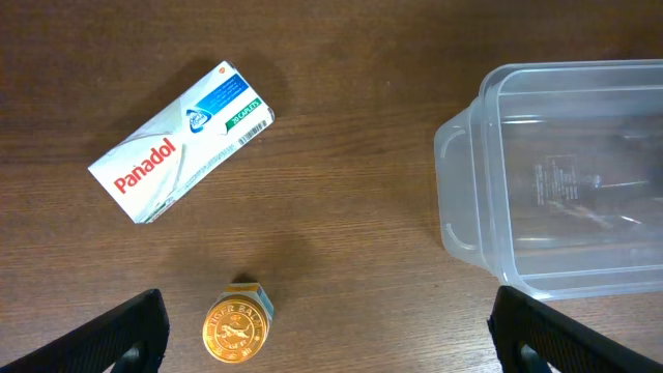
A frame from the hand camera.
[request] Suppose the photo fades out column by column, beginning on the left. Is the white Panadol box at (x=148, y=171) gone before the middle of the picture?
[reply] yes
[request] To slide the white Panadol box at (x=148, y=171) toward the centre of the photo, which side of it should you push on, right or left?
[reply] left
